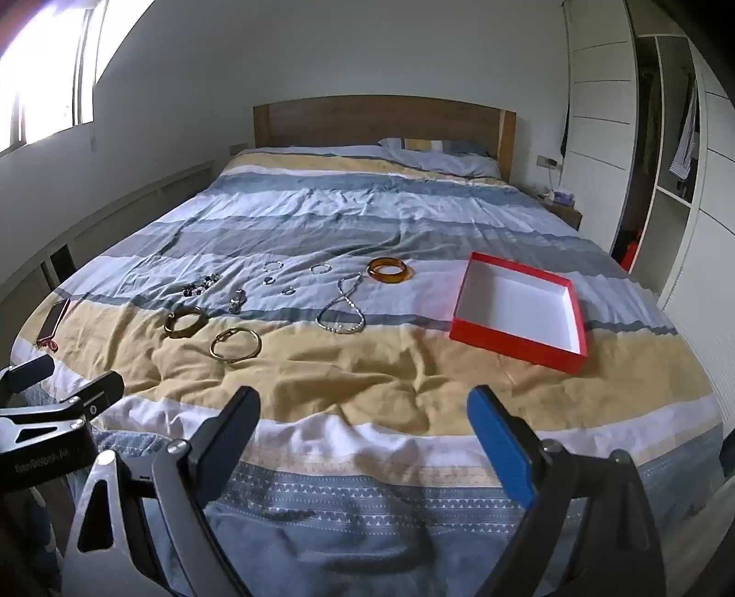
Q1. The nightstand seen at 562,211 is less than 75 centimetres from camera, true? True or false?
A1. False

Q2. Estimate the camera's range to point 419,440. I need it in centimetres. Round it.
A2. 24 centimetres

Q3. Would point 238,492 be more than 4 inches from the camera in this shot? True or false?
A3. True

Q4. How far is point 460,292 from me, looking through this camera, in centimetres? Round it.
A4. 44 centimetres

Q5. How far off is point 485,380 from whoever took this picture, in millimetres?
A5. 308 millimetres

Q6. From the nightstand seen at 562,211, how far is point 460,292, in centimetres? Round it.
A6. 168 centimetres

